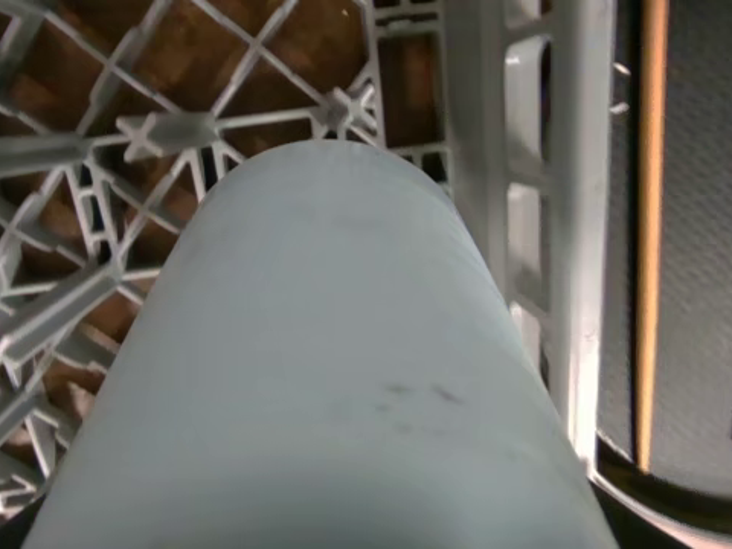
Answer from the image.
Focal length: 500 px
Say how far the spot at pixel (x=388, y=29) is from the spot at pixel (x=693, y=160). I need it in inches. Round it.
6 in
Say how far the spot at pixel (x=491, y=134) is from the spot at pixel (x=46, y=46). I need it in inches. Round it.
7 in
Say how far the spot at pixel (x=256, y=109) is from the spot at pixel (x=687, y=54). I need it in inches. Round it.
7 in
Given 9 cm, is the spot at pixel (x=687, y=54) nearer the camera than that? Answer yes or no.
no
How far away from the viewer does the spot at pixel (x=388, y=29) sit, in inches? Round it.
7 in
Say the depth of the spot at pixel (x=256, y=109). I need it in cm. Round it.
20 cm
